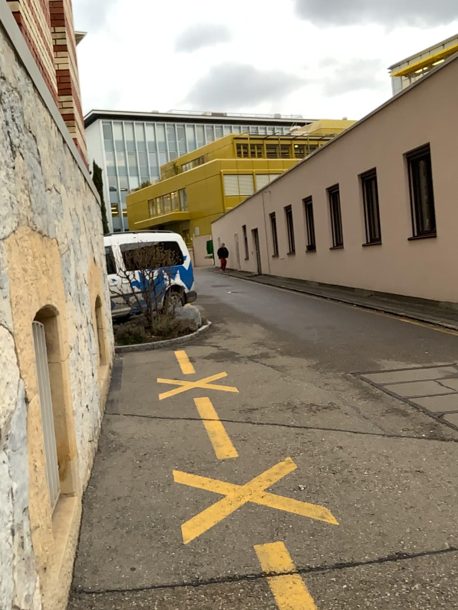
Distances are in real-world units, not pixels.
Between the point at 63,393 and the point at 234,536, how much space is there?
3.81 ft

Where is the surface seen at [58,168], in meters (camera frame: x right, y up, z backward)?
(-1.08, 0.86, -3.80)

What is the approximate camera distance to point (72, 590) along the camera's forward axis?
8.64 ft

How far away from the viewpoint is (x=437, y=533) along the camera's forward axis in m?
3.00

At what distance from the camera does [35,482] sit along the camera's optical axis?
2.27 meters

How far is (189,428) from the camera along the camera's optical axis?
493 cm

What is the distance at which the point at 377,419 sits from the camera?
189 inches

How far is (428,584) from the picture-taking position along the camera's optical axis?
258 centimetres

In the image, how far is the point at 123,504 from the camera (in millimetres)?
3470

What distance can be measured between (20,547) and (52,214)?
81.9 inches

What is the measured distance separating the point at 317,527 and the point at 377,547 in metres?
0.32

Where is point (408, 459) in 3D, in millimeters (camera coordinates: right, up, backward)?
(1153, -990, -3973)

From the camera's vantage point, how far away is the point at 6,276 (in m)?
1.95

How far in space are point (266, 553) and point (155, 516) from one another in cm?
76

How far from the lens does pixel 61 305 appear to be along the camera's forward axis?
337cm

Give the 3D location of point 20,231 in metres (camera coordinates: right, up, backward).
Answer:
(-0.80, 0.28, -2.32)
